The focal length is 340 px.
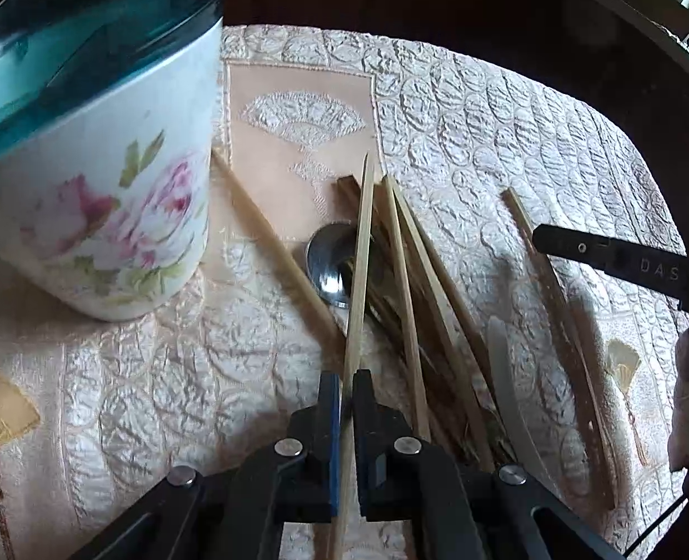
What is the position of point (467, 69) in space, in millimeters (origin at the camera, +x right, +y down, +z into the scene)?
(104, -179, 236)

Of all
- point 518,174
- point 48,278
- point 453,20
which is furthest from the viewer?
point 453,20

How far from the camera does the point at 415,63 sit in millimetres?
222

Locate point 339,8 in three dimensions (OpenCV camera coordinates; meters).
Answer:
(-0.008, -0.625, 0.601)

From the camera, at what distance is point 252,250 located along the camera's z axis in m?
0.165

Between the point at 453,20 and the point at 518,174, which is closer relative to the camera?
the point at 518,174

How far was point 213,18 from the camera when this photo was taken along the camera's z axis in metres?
0.067

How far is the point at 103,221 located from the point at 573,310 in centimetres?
25.2

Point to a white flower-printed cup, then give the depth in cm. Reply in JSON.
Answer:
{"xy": [79, 189], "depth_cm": 6.2}

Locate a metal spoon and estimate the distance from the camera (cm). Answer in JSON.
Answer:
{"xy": [329, 259], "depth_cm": 16.5}

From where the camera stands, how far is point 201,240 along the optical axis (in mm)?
150

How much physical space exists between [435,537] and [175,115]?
111mm

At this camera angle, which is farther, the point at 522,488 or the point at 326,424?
the point at 326,424

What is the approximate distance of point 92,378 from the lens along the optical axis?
11.7cm

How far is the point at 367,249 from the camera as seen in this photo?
0.541ft

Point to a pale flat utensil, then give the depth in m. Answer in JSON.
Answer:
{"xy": [502, 373], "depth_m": 0.156}

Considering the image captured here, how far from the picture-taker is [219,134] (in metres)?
0.191

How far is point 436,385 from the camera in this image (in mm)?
146

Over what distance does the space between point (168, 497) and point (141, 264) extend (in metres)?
0.081

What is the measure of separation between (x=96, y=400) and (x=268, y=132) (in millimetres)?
179
